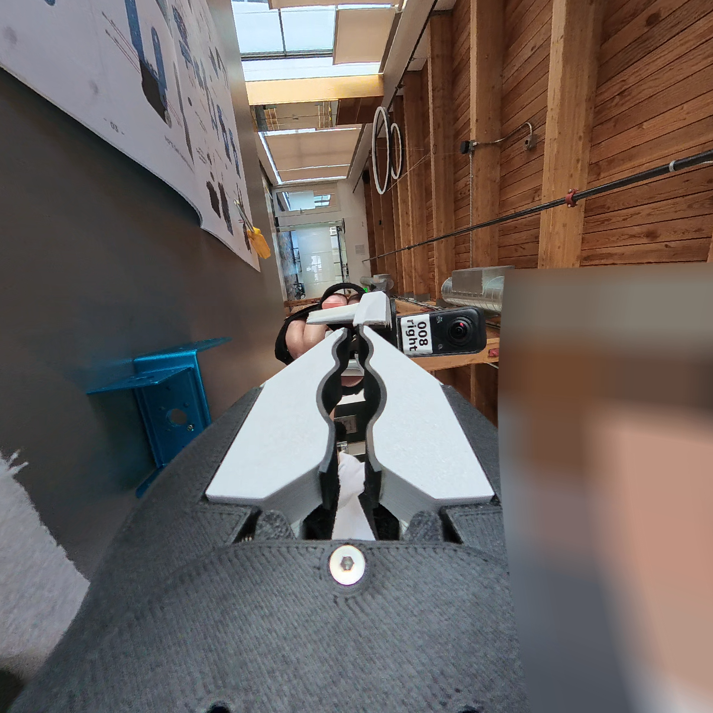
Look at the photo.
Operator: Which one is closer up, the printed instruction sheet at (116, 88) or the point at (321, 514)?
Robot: The printed instruction sheet at (116, 88).
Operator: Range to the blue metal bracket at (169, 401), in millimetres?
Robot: ~127 millimetres.
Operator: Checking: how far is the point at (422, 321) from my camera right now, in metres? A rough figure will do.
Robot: ~0.30 metres.
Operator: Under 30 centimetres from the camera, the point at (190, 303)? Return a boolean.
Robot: True
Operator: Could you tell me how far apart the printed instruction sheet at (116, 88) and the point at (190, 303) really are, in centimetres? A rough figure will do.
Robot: ~10 centimetres.
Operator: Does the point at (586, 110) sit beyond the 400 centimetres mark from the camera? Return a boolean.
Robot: False
